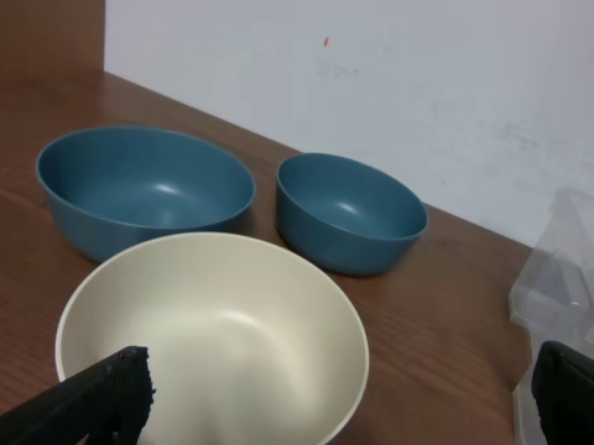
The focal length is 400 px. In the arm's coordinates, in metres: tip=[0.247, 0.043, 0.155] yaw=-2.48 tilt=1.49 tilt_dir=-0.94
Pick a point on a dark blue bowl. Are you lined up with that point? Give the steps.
Dark blue bowl: pixel (142, 183)
Spot straight below the gripper: below the picture
Offset right in the picture ≈ -0.152 m
Offset up in the picture ≈ 0.308 m
Picture right, in the arm's axes = (cos(yaw), sin(yaw)) = (cos(-2.48), sin(-2.48)) = (-0.789, -0.614)
Picture up, in the arm's axes = (-sin(yaw), cos(yaw)) = (0.614, -0.789)
Move = offset right × picture right + offset up × picture up = -0.152 × (-0.789, -0.614) + 0.308 × (0.614, -0.789) = (0.309, -0.150) m
New position = tip + move = (0.247, 0.043) + (0.309, -0.150) = (0.556, -0.107) m
Distance to move = √(0.309² + (-0.150)²) = 0.343 m
Lined up (within 0.02 m)? 0.343 ≥ 0.02, so no
